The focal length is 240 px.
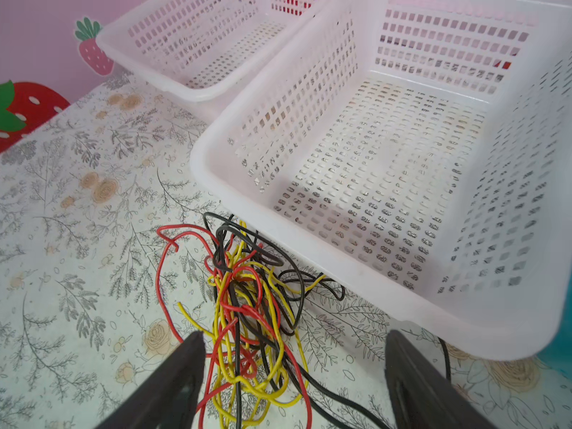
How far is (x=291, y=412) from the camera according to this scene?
20.5 centimetres

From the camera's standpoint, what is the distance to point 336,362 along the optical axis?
215 millimetres

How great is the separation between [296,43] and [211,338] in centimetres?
30.3

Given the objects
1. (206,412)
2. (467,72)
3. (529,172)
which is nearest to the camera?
(529,172)

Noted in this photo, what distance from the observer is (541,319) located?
0.379 ft

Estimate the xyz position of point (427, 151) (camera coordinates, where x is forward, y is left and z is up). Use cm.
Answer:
(28.7, -17.5, 7.3)

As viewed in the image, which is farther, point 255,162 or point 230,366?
point 255,162

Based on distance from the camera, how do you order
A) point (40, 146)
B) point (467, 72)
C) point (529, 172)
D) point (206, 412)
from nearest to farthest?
point (529, 172) < point (206, 412) < point (467, 72) < point (40, 146)

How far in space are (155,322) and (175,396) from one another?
0.21m

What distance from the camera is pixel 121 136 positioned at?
404 mm

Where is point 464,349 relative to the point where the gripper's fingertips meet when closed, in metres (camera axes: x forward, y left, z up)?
(0.024, -0.088, -0.016)

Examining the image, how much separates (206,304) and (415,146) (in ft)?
0.98

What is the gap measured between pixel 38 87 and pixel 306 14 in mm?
533

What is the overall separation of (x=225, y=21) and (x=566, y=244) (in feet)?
1.81

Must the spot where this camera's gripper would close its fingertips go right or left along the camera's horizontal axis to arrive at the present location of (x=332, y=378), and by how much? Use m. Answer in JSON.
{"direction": "right", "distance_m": 0.038}

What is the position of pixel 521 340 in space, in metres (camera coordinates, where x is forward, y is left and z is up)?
(0.114, -0.115, -0.058)

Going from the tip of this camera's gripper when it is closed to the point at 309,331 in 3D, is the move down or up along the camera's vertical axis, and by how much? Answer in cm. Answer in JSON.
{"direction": "down", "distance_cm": 5.6}

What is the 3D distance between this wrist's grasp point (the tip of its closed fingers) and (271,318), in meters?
0.10

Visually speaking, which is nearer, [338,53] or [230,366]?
[230,366]

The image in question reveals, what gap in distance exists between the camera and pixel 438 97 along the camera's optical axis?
12.73 inches

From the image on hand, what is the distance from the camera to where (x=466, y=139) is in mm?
285

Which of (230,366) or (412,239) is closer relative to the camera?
(230,366)

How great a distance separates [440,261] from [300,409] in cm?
17.5

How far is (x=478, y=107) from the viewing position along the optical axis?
30.3 centimetres

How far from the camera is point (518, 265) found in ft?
0.45

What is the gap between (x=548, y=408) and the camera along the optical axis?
0.18 m

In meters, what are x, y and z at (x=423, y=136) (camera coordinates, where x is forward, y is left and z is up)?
(0.298, -0.176, 0.094)
